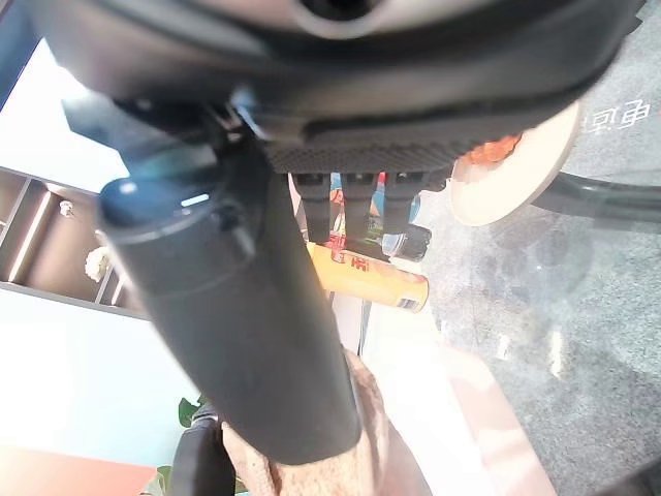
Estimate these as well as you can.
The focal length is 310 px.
How much deeper does the spot at pixel x=67, y=361 sit in the image than the spot at pixel x=270, y=212?
Options: 114.2 cm | 195.4 cm | 334.2 cm
114.2 cm
How much distance separates the camera from the spot at pixel x=138, y=40?
Options: 4.0 cm | 1.0 cm | 2.0 cm
4.0 cm
how far away is the spot at pixel x=402, y=57 from the camera in this shot
Options: 2.9 cm | 6.3 cm | 1.9 cm | 4.2 cm
4.2 cm
The spot at pixel x=589, y=467 is how far from the camera?
Options: 99.0 cm | 47.4 cm
47.4 cm
Is distance camera to the spot at pixel x=275, y=268 smaller than 5 cm?
Options: Yes | No
No
